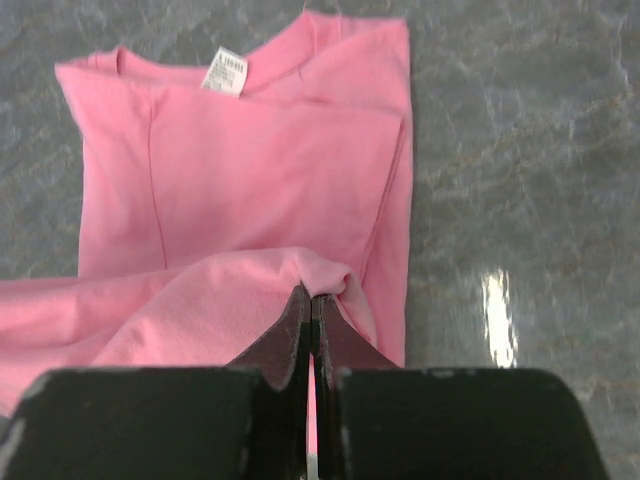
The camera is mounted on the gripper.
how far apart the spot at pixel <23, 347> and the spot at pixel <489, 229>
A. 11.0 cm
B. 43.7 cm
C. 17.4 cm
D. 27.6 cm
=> D
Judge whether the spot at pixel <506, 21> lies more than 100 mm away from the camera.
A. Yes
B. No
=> A
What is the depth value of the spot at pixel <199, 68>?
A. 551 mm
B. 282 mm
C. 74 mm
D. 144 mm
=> B
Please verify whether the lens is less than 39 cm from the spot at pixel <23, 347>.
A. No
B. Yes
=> B
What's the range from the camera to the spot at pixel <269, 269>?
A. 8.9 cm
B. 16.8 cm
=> B
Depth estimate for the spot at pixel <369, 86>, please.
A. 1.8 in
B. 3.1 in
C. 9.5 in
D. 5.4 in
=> C
